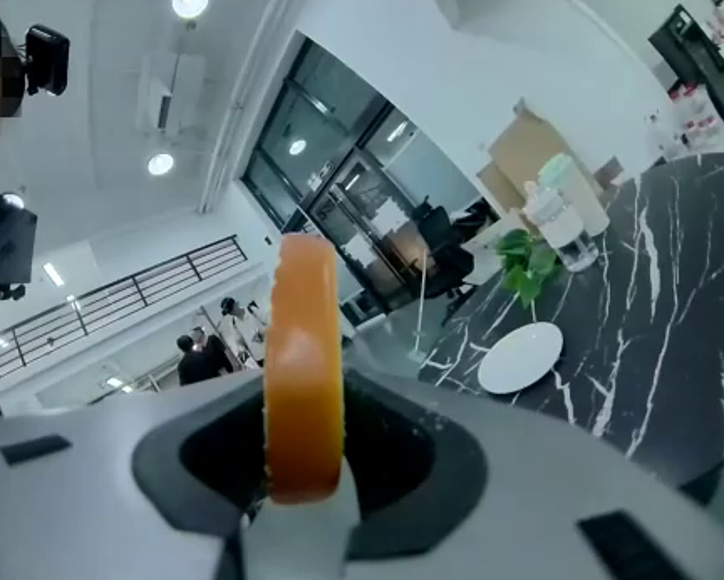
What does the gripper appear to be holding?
It appears to be holding an orange, rounded object with a bumpy edge.
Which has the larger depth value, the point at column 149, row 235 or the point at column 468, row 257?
the point at column 149, row 235
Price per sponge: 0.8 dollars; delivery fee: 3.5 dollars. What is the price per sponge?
0.8 dollars
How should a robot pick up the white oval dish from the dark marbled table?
Grip it gently by the rim and keep it level, since it may be breakable.
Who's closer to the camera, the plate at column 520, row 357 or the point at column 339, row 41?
the plate at column 520, row 357
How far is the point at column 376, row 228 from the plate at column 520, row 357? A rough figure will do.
13 ft
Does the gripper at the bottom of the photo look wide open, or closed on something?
It looks closed on something.
